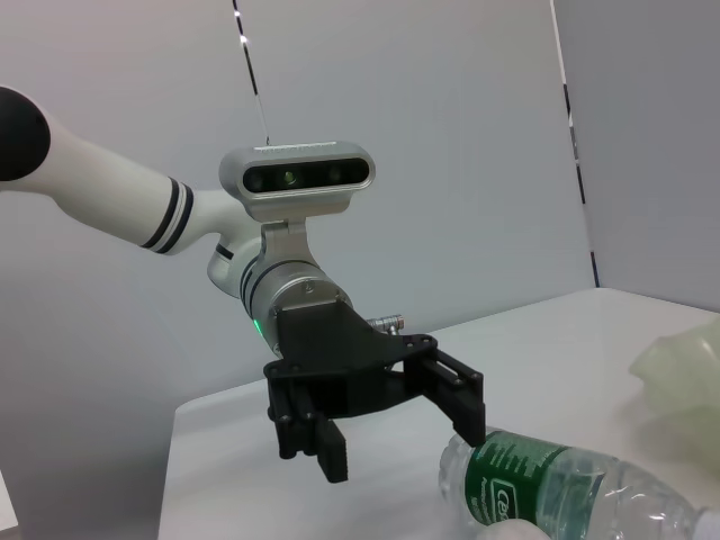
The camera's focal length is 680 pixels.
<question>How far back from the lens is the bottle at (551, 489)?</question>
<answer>The bottle at (551, 489) is at a depth of 36.5cm.</answer>
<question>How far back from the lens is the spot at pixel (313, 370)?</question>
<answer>The spot at pixel (313, 370) is at a depth of 34.5cm.</answer>
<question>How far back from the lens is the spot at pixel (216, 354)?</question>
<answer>The spot at pixel (216, 354) is at a depth of 87.3cm.</answer>
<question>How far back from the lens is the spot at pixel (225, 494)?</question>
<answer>The spot at pixel (225, 494) is at a depth of 57.0cm.</answer>
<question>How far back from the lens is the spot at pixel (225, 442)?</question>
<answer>The spot at pixel (225, 442) is at a depth of 68.5cm.</answer>
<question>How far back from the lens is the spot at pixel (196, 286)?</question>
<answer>The spot at pixel (196, 286) is at a depth of 85.4cm.</answer>
